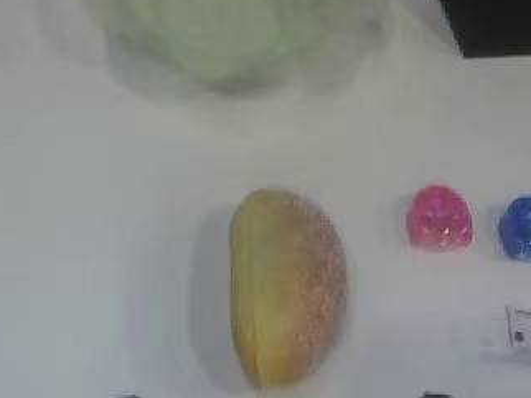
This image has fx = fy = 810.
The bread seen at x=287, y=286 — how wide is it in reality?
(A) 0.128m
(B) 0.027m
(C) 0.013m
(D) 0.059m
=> D
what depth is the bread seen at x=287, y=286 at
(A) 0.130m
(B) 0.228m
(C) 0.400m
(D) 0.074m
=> C
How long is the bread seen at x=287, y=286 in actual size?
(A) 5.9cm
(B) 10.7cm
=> B
